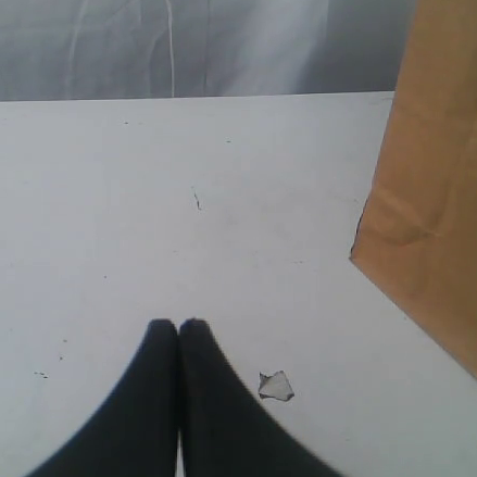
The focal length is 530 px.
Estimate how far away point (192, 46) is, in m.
0.731
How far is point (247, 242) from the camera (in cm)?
44.2
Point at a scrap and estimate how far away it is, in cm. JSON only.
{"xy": [275, 387], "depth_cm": 31.9}
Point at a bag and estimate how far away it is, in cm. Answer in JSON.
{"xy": [454, 197], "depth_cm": 31.3}
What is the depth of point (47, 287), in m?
0.391
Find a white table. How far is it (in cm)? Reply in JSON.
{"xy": [42, 197], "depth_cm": 49.9}
